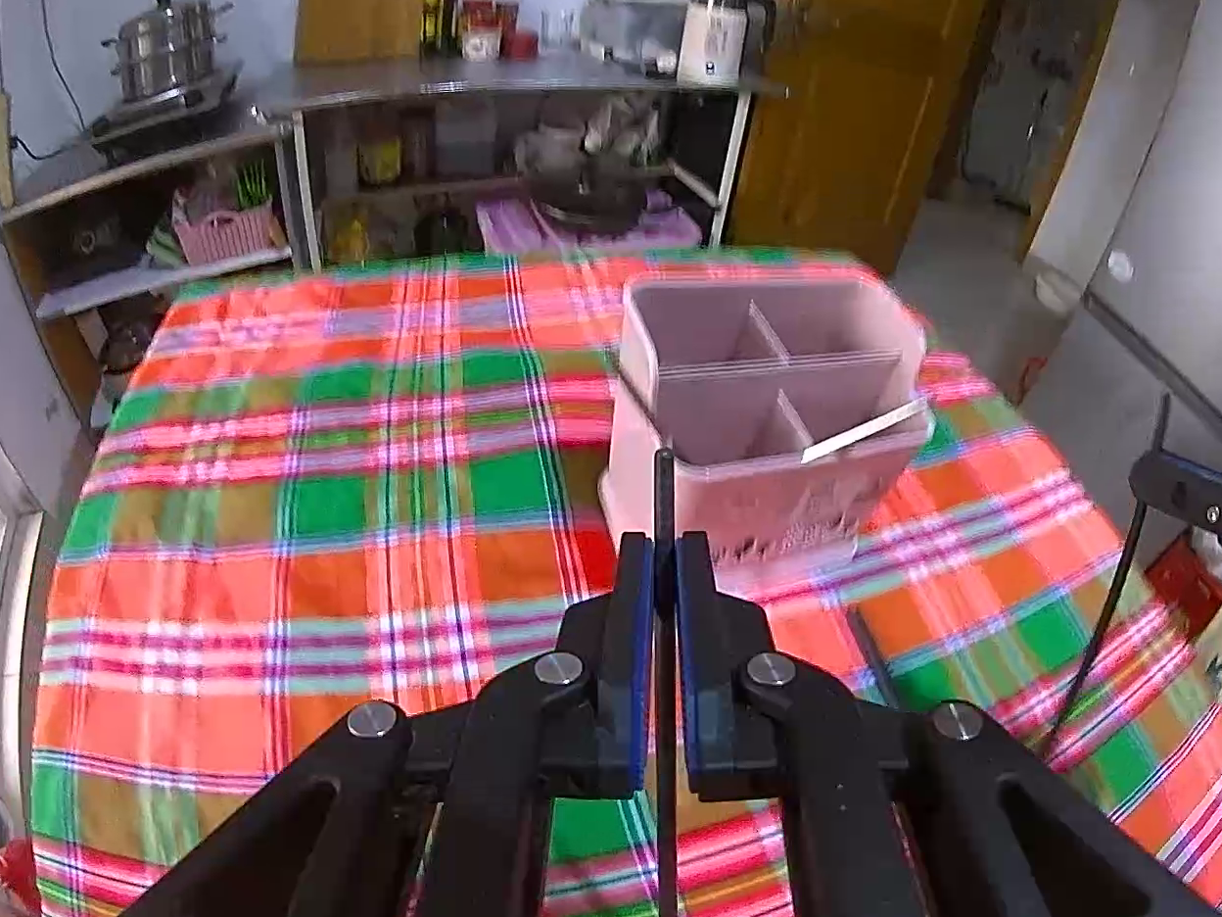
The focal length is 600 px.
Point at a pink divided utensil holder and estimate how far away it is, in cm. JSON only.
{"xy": [748, 373], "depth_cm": 27.7}
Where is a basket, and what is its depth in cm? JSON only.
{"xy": [225, 236], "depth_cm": 94.3}
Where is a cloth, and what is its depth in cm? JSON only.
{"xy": [340, 497], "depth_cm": 31.6}
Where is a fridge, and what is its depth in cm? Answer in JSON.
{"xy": [1166, 294], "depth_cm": 83.1}
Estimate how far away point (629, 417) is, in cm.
29.7
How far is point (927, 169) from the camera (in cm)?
193.7
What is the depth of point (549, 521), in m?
0.333
